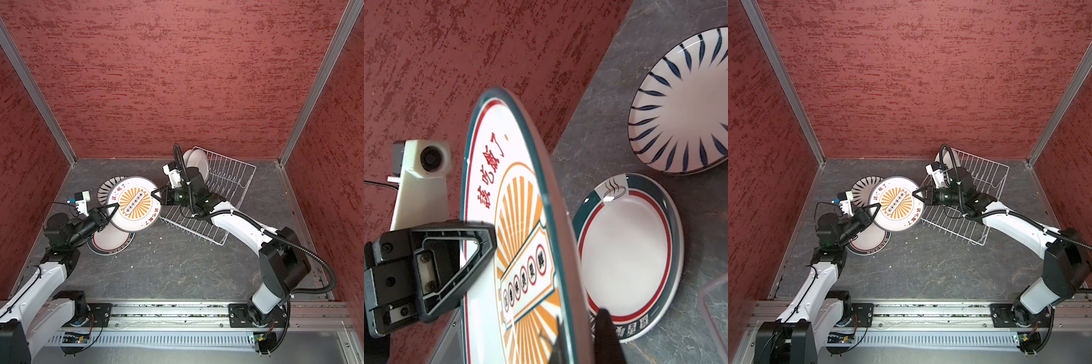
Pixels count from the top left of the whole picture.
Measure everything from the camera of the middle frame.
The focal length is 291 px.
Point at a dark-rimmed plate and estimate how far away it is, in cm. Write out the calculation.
Pixel: (628, 257)
Edges: (619, 174), (645, 334)
Size in pixels = √((645 − 619)² + (334 − 174)²) = 162 px
True size ≈ 19.2 cm
Distance = focal length × true size / size in pixels = 291 × 19.2 / 162 = 34.5 cm
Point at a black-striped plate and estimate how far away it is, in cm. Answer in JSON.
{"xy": [701, 100], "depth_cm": 38.3}
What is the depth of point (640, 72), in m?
0.513
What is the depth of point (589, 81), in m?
0.687
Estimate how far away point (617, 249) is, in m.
0.393
